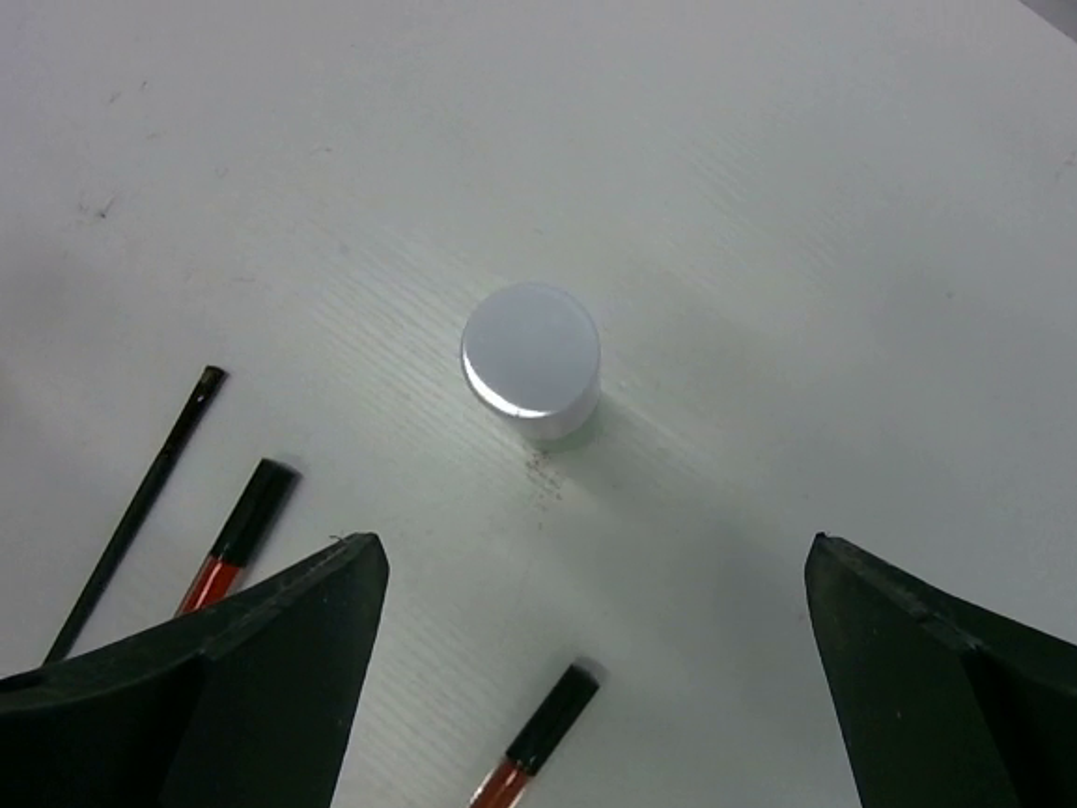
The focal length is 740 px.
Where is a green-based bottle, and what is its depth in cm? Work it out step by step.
Position in the image: (531, 362)
Edge pixels: (489, 406), (585, 310)
Size in pixels = √((585 - 489)² + (406 - 310)²) = 136 px
True size ≈ 2.9 cm
Distance from the camera = focal length × true size / size in pixels = 740 × 2.9 / 136 = 15.8 cm
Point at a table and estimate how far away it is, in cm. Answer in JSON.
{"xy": [842, 226], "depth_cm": 27.6}
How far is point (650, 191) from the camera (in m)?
0.28
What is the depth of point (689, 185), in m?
0.28
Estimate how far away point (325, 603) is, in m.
0.12
